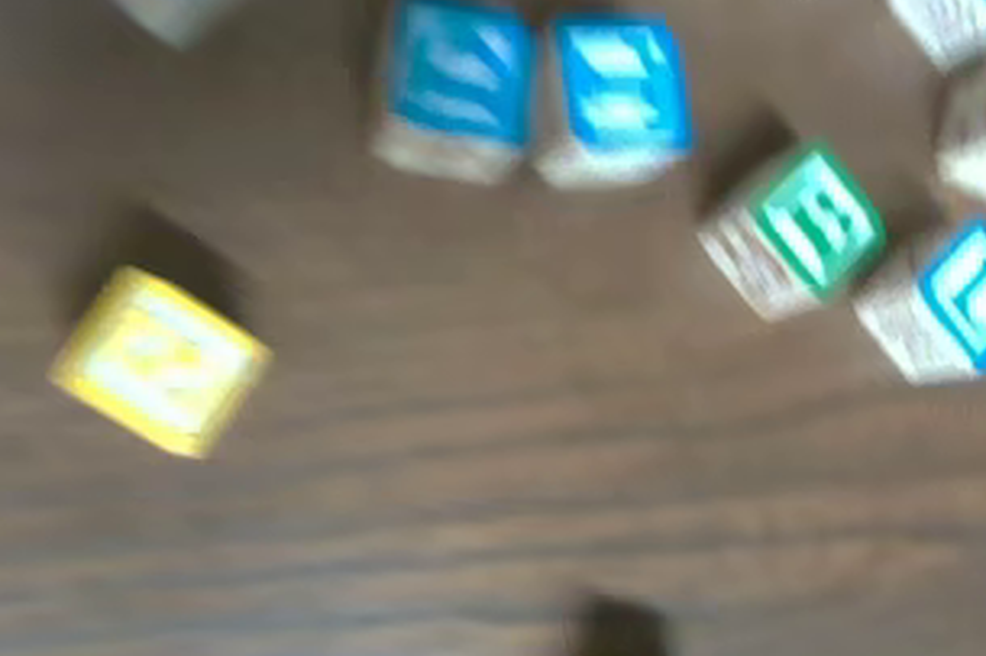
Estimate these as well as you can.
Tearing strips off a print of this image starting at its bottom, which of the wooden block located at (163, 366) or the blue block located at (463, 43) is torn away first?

The wooden block.

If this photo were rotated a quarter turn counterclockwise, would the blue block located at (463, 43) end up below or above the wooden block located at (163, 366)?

Above.

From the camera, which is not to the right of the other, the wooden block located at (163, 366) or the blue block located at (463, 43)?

The wooden block.

